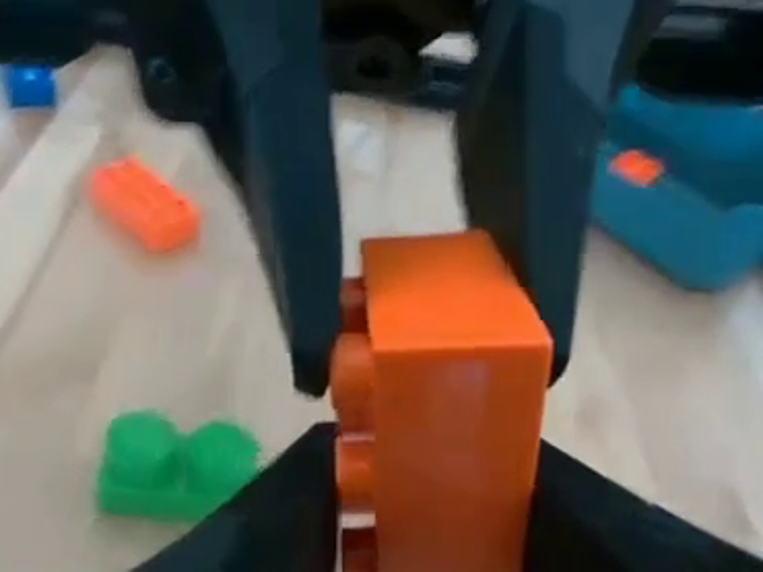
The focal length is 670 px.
To grasp the orange block at 139,203, the gripper must open about 36 millimetres.
The distance from the camera to the blue block at 27,100 comes out to 456 millimetres.
The longest measurement of the orange block at 139,203 is around 72 millimetres.
